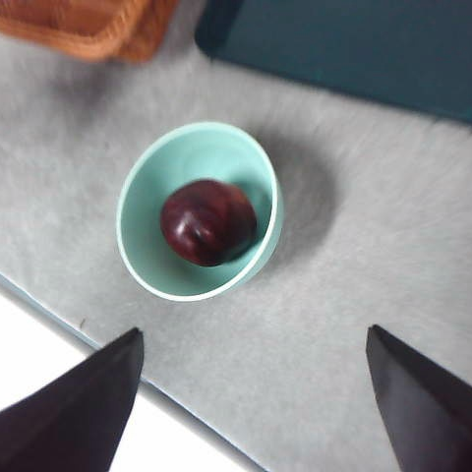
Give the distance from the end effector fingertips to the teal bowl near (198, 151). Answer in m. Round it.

About 0.23 meters.

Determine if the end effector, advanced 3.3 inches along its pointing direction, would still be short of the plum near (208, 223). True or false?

true

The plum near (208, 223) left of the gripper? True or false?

true

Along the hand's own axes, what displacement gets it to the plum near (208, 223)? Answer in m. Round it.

Left 0.03 meters, down 0.02 meters, forward 0.16 meters.

